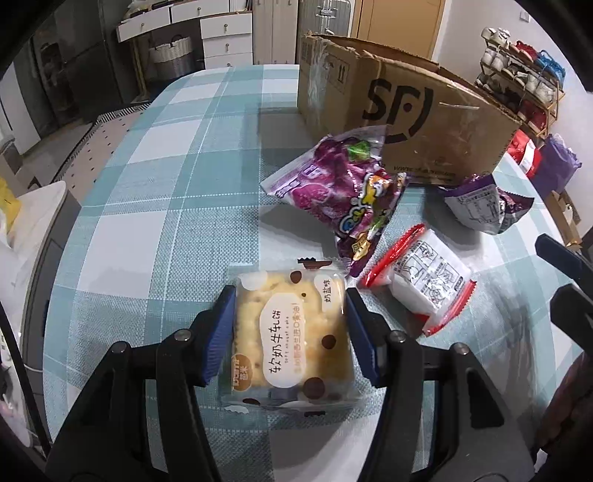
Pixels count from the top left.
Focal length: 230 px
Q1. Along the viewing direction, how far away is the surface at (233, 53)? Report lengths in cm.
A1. About 118.3 cm.

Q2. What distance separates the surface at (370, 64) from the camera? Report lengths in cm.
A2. About 10.0 cm.

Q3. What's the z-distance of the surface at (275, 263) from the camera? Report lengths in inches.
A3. About 5.6 in.

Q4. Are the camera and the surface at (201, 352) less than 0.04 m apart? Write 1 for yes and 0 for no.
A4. 0

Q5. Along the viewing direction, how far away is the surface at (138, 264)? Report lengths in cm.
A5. About 13.5 cm.

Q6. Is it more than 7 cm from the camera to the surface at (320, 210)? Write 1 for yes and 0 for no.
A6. 1

